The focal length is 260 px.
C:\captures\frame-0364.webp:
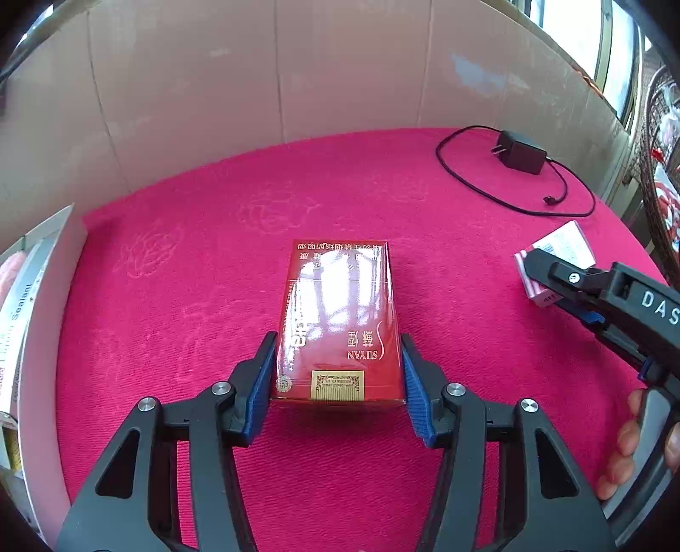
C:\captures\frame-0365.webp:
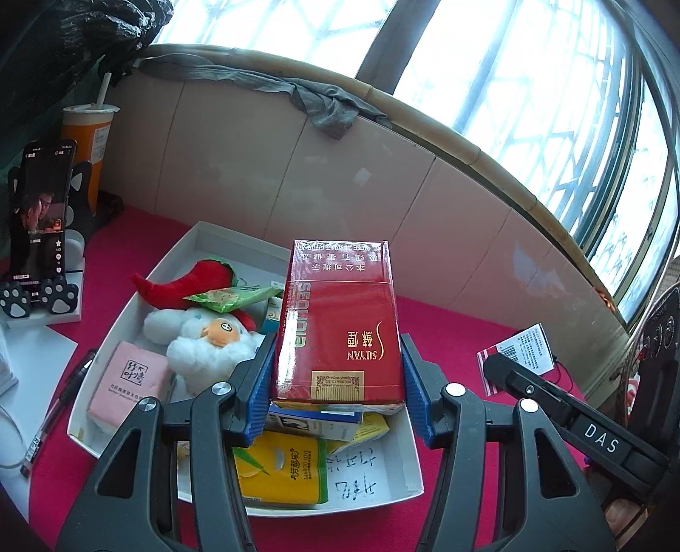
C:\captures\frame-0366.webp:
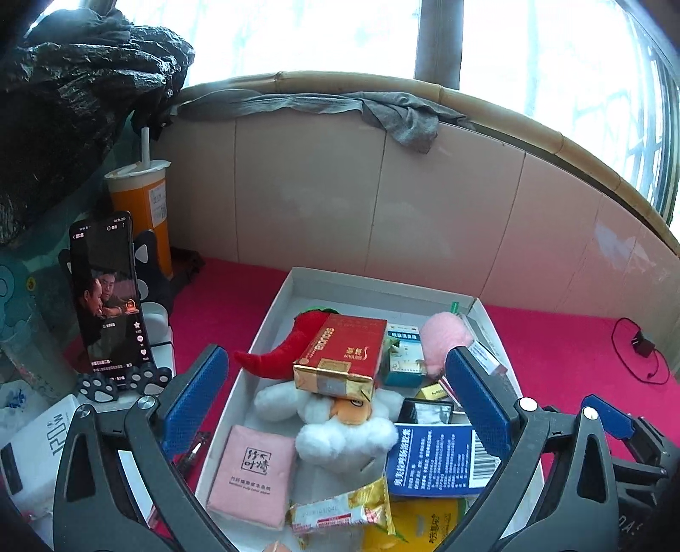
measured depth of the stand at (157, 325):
0.217 m.
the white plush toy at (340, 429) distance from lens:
0.145 m.
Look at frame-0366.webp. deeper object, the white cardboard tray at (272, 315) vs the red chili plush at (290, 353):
The white cardboard tray.
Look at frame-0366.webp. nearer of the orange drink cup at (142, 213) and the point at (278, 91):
The orange drink cup at (142, 213).
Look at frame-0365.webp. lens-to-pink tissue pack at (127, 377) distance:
0.131 m.
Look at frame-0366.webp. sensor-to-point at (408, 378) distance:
0.226 m.
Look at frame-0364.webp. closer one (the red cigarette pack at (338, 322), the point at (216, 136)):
The red cigarette pack at (338, 322).
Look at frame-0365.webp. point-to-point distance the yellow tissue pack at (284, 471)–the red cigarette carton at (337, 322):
0.117 m.
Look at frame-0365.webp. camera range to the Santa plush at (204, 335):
0.169 m.
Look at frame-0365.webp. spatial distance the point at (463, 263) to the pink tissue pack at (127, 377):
0.521 m.
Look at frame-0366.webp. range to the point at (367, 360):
0.168 m.
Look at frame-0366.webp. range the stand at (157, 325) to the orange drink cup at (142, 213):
0.131 m.
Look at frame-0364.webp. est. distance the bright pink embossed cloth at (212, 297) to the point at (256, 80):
0.224 m.
